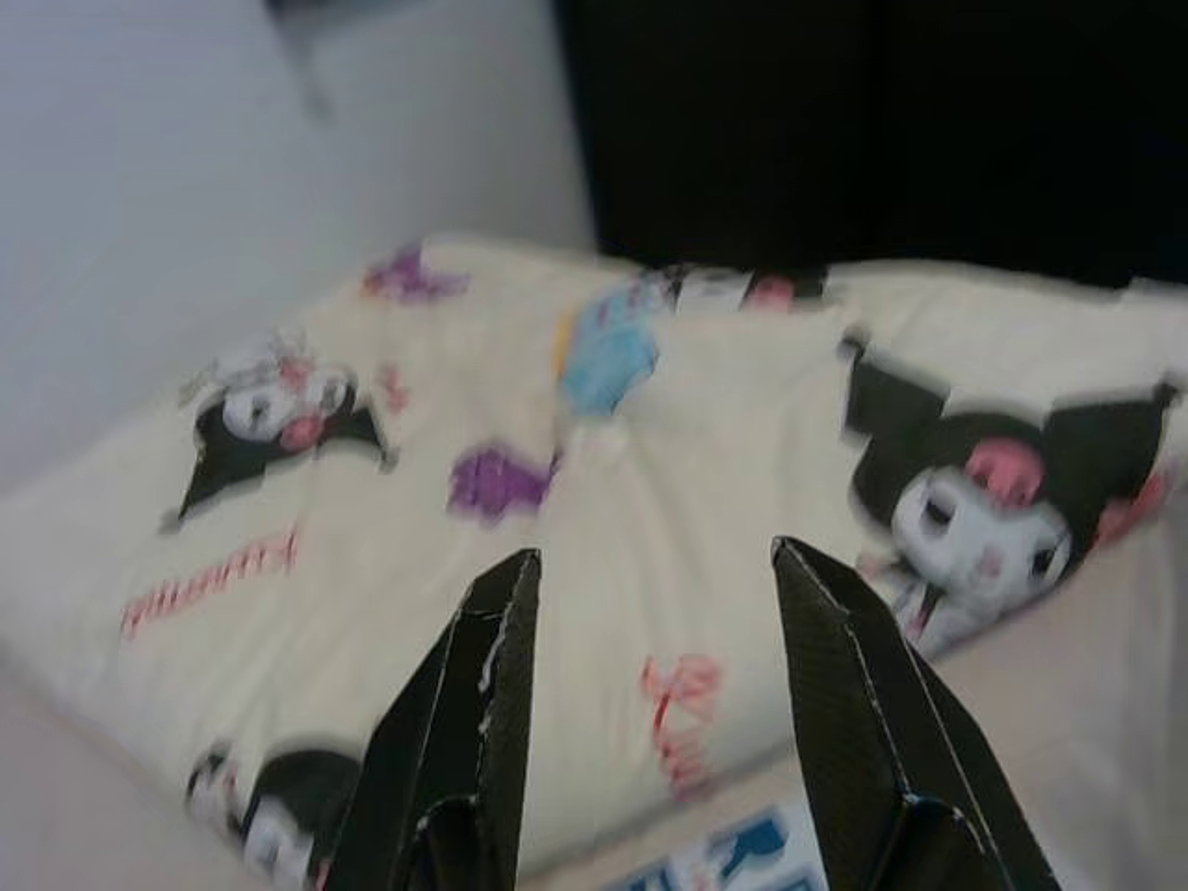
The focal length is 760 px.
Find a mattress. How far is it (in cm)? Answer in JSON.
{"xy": [232, 580], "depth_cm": 55.4}
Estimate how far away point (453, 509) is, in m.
0.555
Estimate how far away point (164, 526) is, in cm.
60.9
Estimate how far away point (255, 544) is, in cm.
57.9
